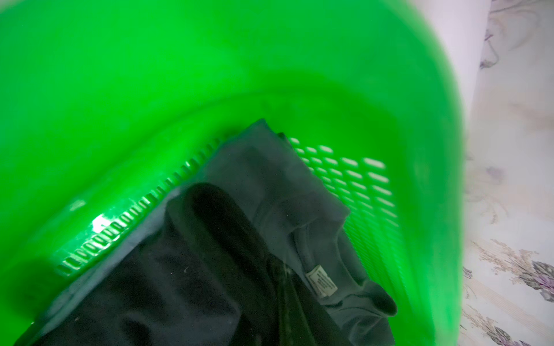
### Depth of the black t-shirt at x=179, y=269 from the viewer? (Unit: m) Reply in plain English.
0.112 m, roughly.

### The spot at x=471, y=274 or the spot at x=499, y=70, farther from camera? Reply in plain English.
I think the spot at x=471, y=274.

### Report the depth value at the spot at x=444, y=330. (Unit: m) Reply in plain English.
0.157 m from the camera.

